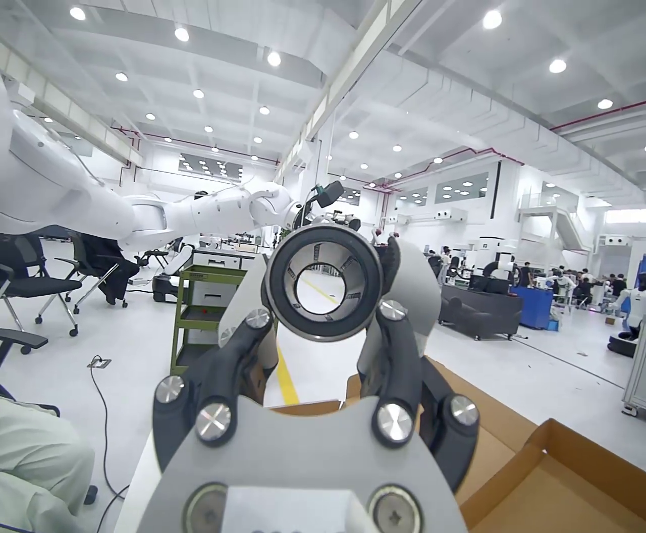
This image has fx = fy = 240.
Prompt: Looking at this photo, is the point at (398, 350) or the point at (488, 6) farther from where the picture was taken?
A: the point at (488, 6) B: the point at (398, 350)
Response: A: the point at (488, 6)

Prompt: From where the camera is, is the point at (136, 360) the more distant one compared to the point at (496, 291)?
A: No B: Yes
Response: A: No

Prompt: How far is the point at (296, 409) from where the picture was taken?
A: 0.14 m B: 0.27 m C: 0.55 m D: 1.11 m
Response: C: 0.55 m

Prompt: Give me the depth of the point at (199, 157).
A: 4.14 m B: 2.60 m C: 6.60 m
Response: C: 6.60 m

